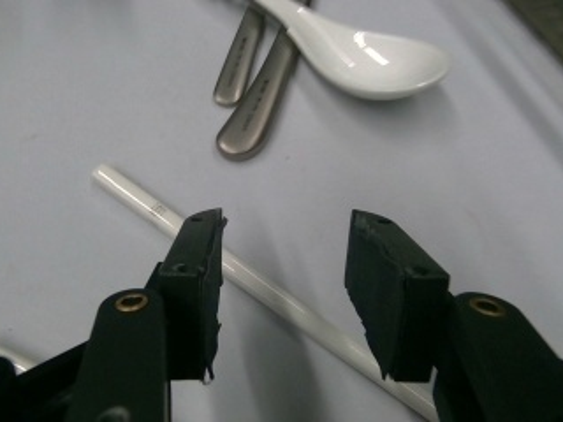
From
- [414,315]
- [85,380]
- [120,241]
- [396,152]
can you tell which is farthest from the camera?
[396,152]

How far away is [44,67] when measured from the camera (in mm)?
168

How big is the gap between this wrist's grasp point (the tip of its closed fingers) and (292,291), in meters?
0.026

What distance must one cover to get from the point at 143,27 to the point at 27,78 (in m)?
0.060

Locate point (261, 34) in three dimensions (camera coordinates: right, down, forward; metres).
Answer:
(-0.010, -0.084, 0.180)

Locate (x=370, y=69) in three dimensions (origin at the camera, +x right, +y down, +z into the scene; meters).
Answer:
(0.035, -0.057, 0.157)

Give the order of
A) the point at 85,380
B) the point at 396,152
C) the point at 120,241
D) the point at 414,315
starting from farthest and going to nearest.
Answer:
the point at 396,152 → the point at 120,241 → the point at 414,315 → the point at 85,380

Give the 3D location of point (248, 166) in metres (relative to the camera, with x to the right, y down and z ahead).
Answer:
(-0.013, -0.018, 0.150)

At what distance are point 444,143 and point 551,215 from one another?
1.79 inches

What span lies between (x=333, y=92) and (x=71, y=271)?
0.127m

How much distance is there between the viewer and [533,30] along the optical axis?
0.622ft

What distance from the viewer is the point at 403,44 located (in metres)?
0.164

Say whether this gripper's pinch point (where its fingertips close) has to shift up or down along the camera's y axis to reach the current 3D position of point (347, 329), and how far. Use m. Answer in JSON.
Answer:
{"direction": "down", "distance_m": 0.031}

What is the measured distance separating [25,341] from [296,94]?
138 mm

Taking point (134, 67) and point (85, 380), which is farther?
point (134, 67)

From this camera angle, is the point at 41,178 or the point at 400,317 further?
the point at 41,178

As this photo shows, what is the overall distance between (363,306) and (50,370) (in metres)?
0.063

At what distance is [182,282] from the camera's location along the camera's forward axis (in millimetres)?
67

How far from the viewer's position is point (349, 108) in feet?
0.543

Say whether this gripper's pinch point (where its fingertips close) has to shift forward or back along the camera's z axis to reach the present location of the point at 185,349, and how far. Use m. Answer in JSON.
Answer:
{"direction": "back", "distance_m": 0.043}

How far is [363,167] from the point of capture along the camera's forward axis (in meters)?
0.152

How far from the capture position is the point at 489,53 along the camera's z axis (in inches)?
7.27

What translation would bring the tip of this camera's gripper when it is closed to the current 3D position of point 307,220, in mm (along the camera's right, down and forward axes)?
(10, -3, 28)

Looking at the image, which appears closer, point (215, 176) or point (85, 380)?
point (85, 380)

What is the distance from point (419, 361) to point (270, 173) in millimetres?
92

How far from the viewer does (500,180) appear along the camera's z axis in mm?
154

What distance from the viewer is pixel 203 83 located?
168 mm
